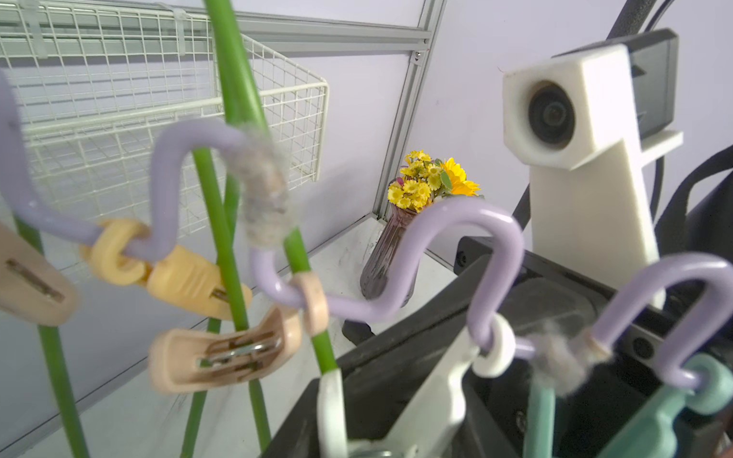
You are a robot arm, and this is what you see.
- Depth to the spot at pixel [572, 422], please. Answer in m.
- That's 0.112m.
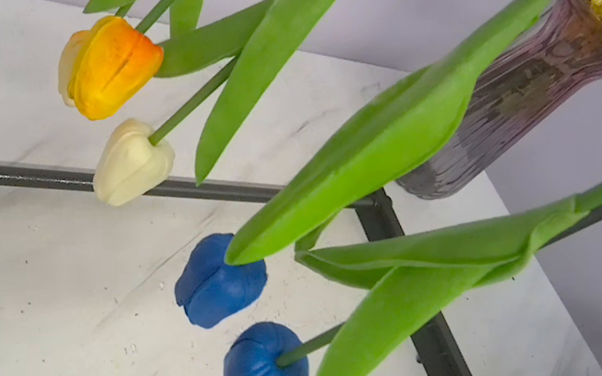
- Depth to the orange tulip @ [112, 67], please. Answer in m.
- That's 0.205m.
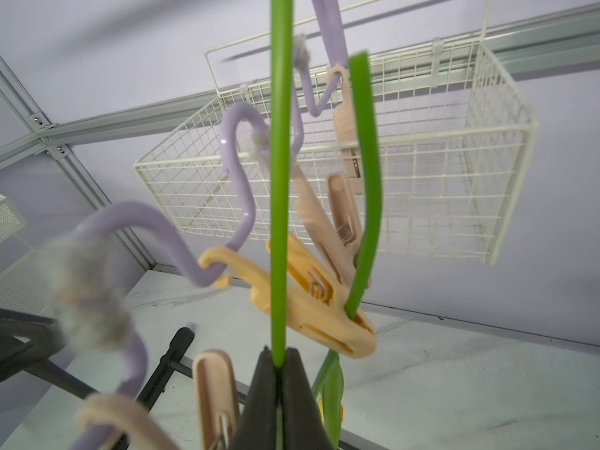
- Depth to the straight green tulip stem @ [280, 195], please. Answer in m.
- That's 0.060m.
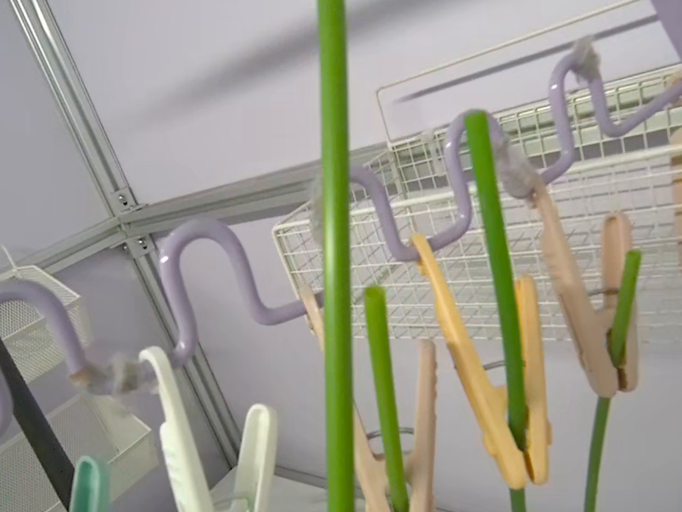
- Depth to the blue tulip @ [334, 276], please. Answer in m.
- That's 0.088m.
